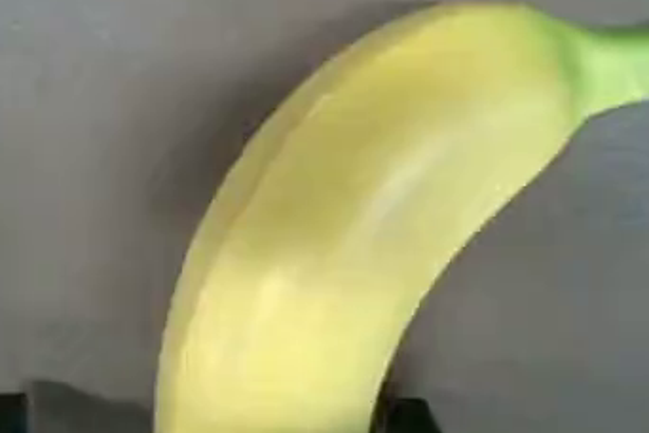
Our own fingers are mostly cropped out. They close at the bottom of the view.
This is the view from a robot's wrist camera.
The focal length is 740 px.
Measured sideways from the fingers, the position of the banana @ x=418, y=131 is 4 centimeters right.
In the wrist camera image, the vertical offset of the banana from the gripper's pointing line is 6 centimeters up.
